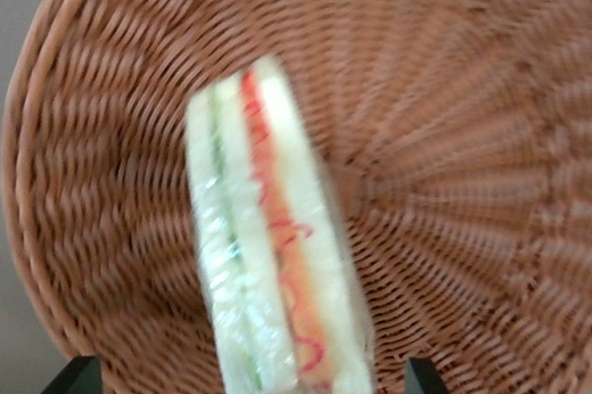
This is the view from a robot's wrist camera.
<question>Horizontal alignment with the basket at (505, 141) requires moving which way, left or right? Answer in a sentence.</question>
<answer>With respect to the fingers, the basket at (505, 141) is located on the right.</answer>
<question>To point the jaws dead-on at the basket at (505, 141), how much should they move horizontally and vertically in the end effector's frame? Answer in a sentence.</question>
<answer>To center the basket at (505, 141) on the tool axis, the gripper moves 4.6 in to the right and 2.6 in up.</answer>
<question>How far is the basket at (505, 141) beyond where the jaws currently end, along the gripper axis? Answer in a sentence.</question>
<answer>Along the gripper's pointing direction, the basket at (505, 141) lies ahead of the fingertips by 4.0 in.</answer>
